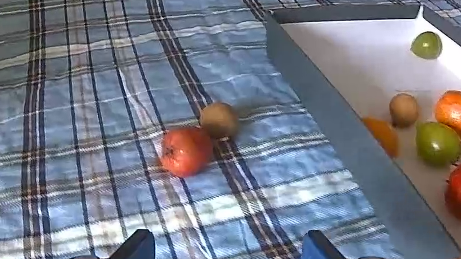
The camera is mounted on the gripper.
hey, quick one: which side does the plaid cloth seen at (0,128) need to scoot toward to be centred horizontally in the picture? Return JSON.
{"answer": "right"}
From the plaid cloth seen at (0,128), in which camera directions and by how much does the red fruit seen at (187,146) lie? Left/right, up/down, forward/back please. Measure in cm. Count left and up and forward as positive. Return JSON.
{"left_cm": -14.8, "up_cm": -1.2, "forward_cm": -4.1}
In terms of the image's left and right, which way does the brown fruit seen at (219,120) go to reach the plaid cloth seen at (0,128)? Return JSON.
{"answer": "left"}
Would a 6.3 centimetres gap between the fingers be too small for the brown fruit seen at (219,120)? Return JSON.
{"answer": false}
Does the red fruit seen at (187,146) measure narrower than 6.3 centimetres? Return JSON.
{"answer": true}
